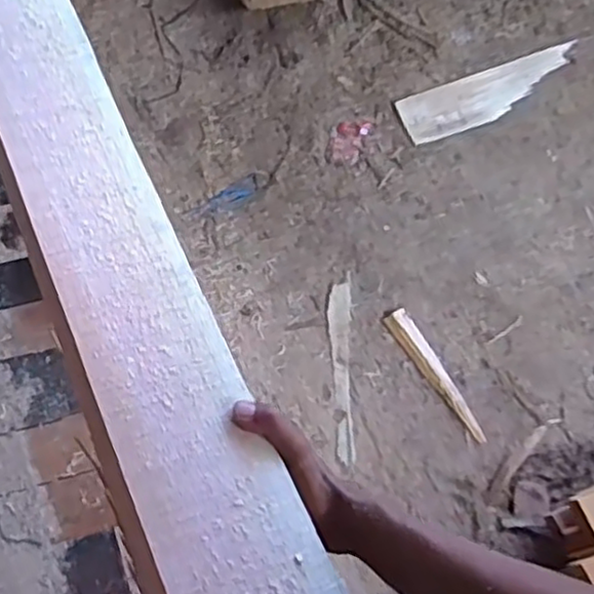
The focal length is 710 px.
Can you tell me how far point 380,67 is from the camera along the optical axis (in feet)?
6.52

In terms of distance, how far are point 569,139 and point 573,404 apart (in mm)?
682

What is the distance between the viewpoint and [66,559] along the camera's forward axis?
4.279 feet

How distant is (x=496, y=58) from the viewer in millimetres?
2020

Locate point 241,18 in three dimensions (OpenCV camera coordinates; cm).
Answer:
(-17.3, -78.9, 204.7)

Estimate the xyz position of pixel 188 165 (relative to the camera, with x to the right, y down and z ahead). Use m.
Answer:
(-0.294, -0.342, 1.842)

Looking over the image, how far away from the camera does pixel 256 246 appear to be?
176.2 centimetres

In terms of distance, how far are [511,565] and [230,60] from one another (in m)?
1.75

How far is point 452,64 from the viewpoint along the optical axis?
2.00 meters

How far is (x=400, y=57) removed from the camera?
199.9 centimetres

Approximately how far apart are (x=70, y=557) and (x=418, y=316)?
93.2cm

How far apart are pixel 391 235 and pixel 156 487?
1.33 m

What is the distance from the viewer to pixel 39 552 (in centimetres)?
129.6

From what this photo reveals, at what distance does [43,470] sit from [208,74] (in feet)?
3.91

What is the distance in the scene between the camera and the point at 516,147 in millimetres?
1920

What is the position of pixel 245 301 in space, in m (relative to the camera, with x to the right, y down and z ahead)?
(-0.132, 0.011, 1.677)

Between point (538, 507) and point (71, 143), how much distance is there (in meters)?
1.24

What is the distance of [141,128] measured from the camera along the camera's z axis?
1.89 metres
